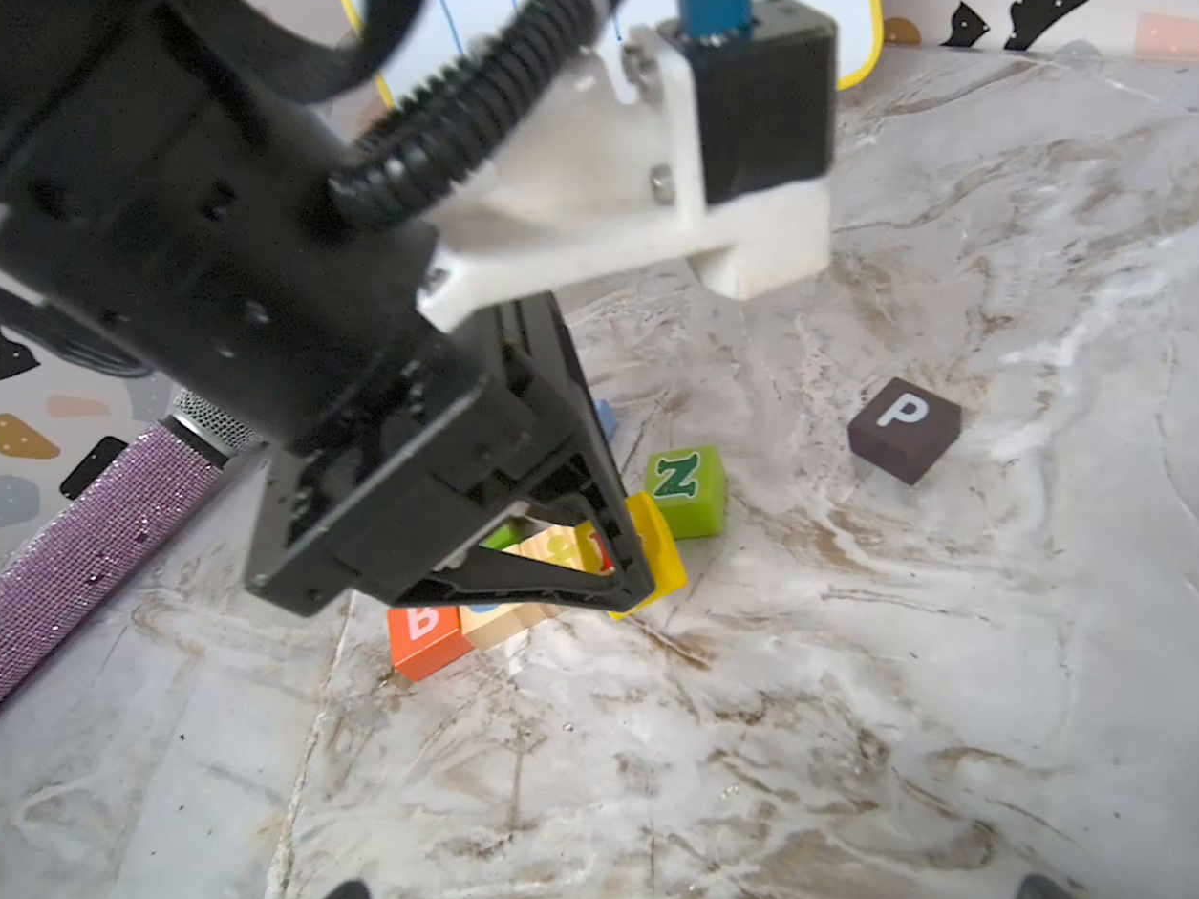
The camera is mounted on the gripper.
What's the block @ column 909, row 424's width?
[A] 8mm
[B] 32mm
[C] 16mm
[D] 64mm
B
